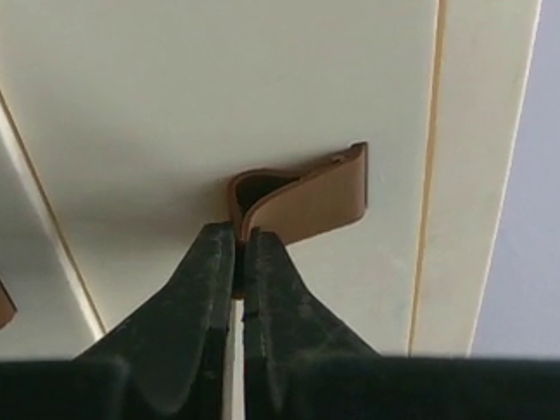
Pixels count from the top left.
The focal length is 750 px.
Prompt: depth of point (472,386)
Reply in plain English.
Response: The depth is 3.5 centimeters.

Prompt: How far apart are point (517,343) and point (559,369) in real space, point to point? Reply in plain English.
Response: That's roughly 48.7 centimeters.

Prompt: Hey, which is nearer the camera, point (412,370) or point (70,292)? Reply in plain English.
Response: The closer one is point (412,370).

